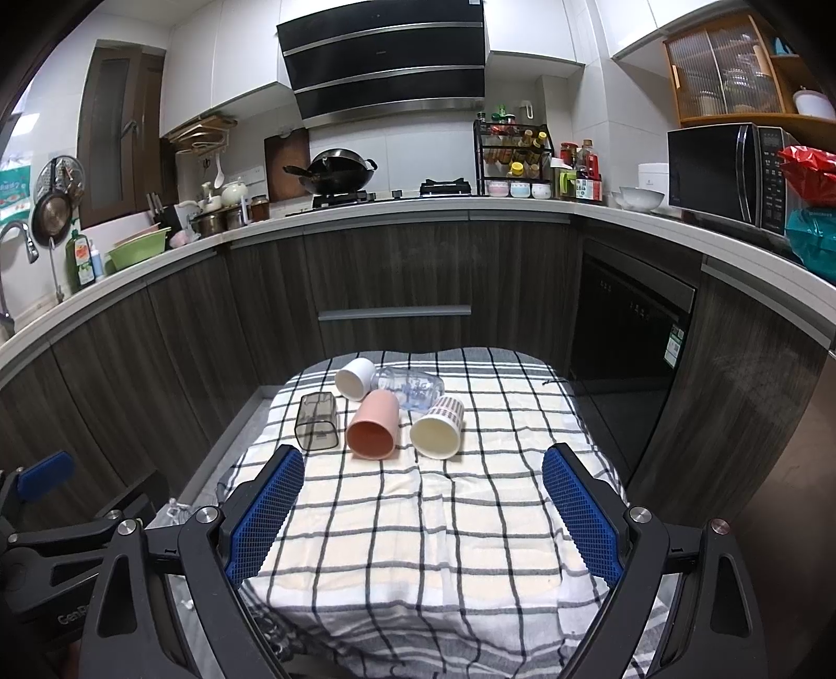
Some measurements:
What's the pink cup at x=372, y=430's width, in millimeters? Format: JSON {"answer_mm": 70}
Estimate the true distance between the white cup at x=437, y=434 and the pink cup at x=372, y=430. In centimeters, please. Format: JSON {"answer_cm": 9.7}
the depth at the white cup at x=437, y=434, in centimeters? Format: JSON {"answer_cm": 45.3}
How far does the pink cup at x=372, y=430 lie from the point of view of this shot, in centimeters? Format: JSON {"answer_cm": 47.1}
